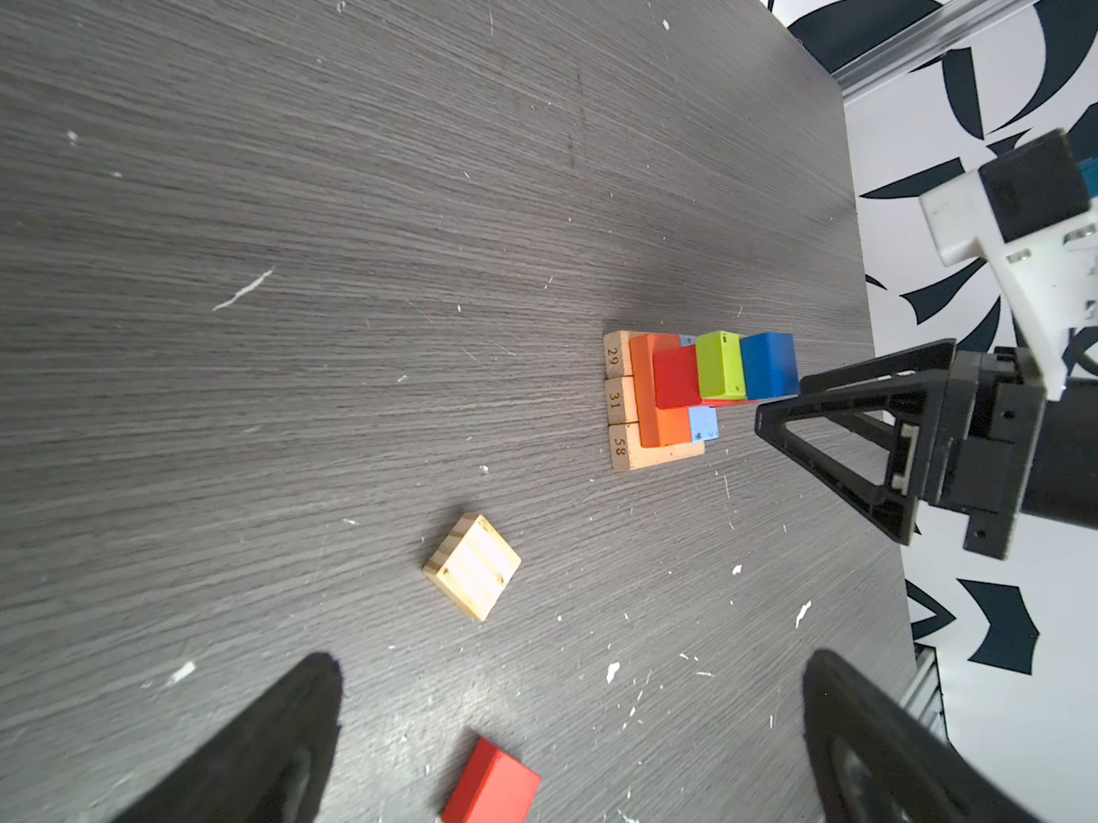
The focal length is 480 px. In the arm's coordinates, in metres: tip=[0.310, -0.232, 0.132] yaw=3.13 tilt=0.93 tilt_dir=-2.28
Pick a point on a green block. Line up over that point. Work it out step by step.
Green block: pixel (719, 362)
Going straight down, the gripper lands at: (358, 600)
Offset right in the picture ≈ 0.136 m
Offset up in the picture ≈ 0.096 m
Picture right, in the arm's axes = (cos(yaw), sin(yaw)) = (cos(3.13), sin(3.13)) = (-1.000, 0.012)
Picture up, in the arm's axes = (-sin(yaw), cos(yaw)) = (-0.012, -1.000)
Move = offset right * picture right + offset up * picture up = 0.136 * (-1.000, 0.012) + 0.096 * (-0.012, -1.000) = (-0.137, -0.094) m
Goal = tip + move = (0.310, -0.232) + (-0.137, -0.094) = (0.173, -0.326) m
Length of the move = sqrt((-0.137)^2 + (-0.094)^2) = 0.166 m
Lined up before the move (within 0.02 m)? 0.166 >= 0.02, so no
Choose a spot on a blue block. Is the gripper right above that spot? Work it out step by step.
Blue block: pixel (767, 365)
Going straight down, the gripper lands at: (358, 600)
Offset right in the picture ≈ 0.152 m
Offset up in the picture ≈ 0.094 m
Picture right, in the arm's axes = (cos(yaw), sin(yaw)) = (cos(3.13), sin(3.13)) = (-1.000, 0.012)
Picture up, in the arm's axes = (-sin(yaw), cos(yaw)) = (-0.012, -1.000)
Move = offset right * picture right + offset up * picture up = 0.152 * (-1.000, 0.012) + 0.094 * (-0.012, -1.000) = (-0.153, -0.092) m
Goal = tip + move = (0.310, -0.232) + (-0.153, -0.092) = (0.157, -0.324) m
Length of the move = sqrt((-0.153)^2 + (-0.092)^2) = 0.179 m
Lined up (within 0.02 m)? 0.179 >= 0.02, so no
